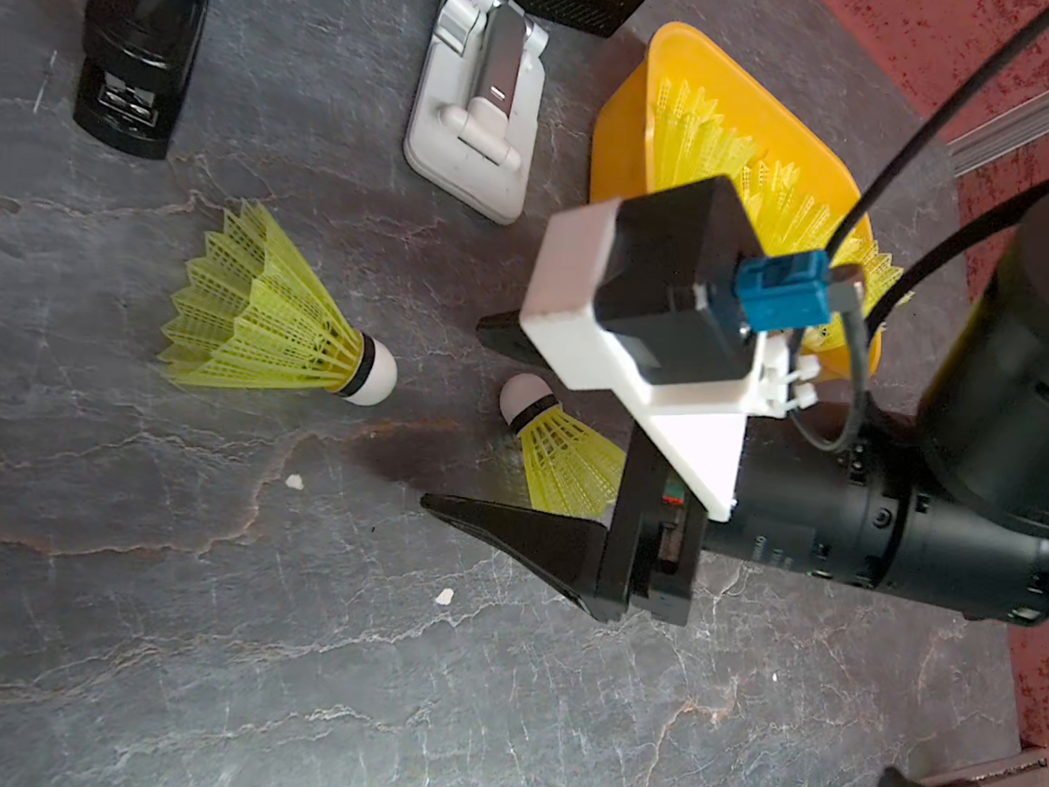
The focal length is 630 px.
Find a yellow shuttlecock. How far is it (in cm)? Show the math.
Location: (259, 329)
Endpoints: (211, 386), (324, 288)
Apparent span = √((324 − 211)² + (386 − 288)²) = 150 px
Actual span ≈ 4.9 cm
Depth = focal length × actual span ÷ apparent span = 630 × 4.9 ÷ 150 = 20.6 cm
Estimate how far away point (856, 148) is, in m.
0.65
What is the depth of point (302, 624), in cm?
24.5
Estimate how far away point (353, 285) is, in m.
0.28
